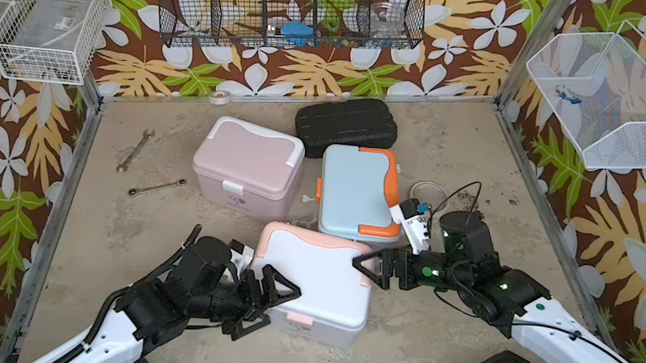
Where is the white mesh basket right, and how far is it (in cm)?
(621, 100), 83.5 cm
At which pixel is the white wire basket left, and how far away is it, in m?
(47, 25), 0.872 m
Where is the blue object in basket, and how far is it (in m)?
(298, 33), 0.960 m
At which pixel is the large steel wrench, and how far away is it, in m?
(121, 168), 1.085 m
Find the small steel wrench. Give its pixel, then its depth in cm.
(132, 193), 103.2 cm
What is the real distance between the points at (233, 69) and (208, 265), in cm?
71.0
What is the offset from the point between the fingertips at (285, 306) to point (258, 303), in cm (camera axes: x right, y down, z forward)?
-4.4, -3.6, -8.6
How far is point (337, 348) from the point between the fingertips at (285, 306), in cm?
16.9
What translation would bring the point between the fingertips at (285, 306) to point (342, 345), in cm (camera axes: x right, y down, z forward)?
11.0, 10.4, 7.6
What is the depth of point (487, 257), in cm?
62.8
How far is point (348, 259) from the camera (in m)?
0.77
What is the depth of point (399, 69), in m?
1.20
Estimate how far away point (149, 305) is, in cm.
58.0
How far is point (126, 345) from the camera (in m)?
0.53
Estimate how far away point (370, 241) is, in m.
0.81
